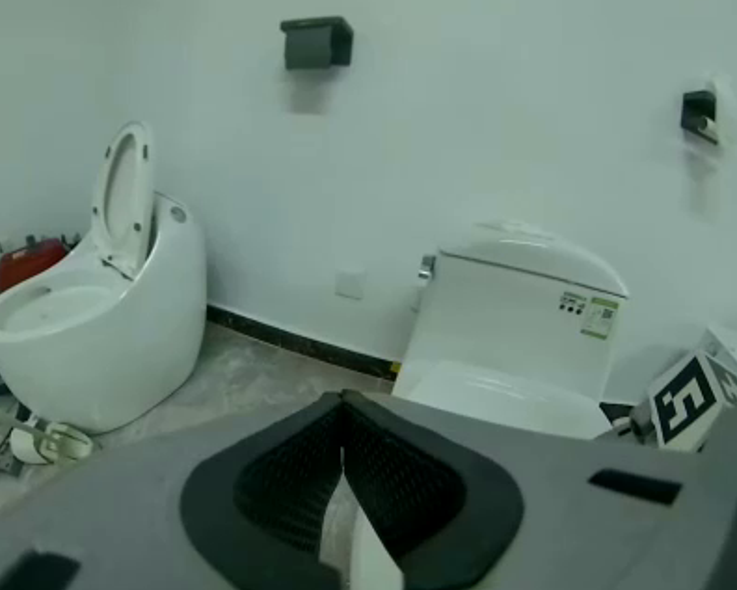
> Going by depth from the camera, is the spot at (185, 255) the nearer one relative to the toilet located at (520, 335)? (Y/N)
N
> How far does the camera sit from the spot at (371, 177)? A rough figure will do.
approx. 0.75 m
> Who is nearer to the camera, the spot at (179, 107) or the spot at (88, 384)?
the spot at (88, 384)
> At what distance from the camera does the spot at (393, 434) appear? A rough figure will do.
approx. 0.09 m
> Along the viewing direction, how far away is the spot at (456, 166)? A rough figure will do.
approx. 0.69 m
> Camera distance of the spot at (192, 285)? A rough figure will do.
approx. 0.70 m
